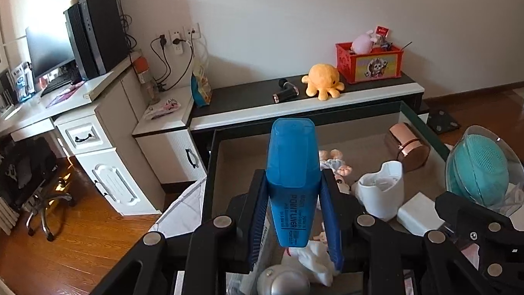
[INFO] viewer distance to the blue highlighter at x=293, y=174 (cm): 10.2
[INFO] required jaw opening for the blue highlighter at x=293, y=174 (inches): 1.0
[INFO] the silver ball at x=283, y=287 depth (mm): 146
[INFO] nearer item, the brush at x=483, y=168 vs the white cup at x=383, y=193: brush
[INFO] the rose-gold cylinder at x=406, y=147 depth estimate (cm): 27.1
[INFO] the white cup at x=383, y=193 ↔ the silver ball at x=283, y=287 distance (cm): 12.6
